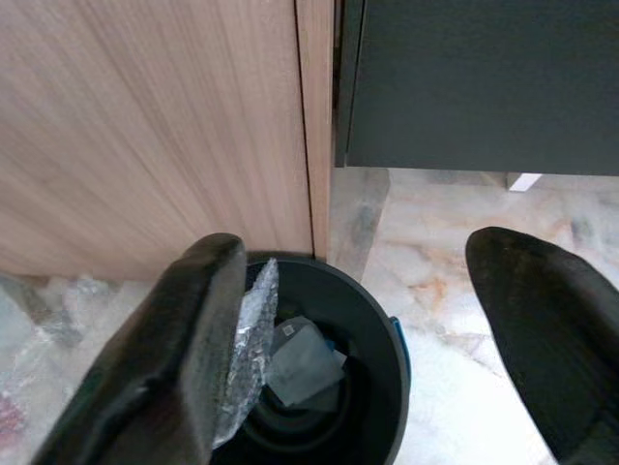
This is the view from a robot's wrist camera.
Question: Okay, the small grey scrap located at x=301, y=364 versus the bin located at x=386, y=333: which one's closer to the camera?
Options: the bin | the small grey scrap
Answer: the bin

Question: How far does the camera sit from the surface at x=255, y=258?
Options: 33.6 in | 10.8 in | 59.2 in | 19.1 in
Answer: 19.1 in

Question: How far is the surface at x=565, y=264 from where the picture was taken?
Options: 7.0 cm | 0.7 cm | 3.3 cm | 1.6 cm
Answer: 7.0 cm

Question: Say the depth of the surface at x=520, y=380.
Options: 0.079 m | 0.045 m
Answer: 0.079 m

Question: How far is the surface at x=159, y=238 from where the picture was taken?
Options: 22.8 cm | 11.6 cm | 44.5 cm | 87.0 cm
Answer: 44.5 cm

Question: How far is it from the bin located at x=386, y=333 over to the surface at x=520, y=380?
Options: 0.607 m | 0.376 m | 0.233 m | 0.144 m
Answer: 0.376 m

